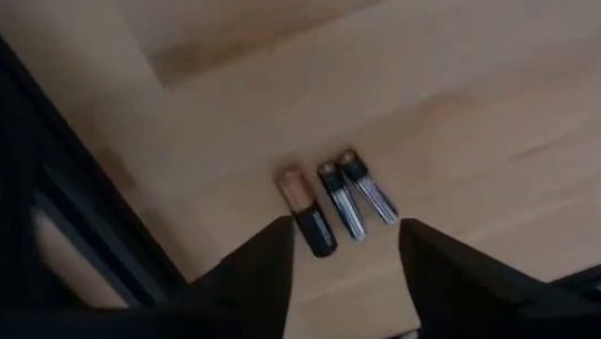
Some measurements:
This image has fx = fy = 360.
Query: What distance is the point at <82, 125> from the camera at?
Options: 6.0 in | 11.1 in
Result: 6.0 in
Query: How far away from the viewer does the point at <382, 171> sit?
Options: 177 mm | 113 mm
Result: 177 mm
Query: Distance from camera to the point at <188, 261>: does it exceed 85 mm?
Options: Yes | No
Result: Yes
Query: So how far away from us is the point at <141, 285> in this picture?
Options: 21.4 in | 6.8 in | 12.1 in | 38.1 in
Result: 6.8 in
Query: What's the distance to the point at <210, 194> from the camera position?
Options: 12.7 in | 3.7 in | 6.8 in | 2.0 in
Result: 6.8 in
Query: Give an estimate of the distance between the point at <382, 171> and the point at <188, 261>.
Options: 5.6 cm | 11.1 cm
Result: 11.1 cm
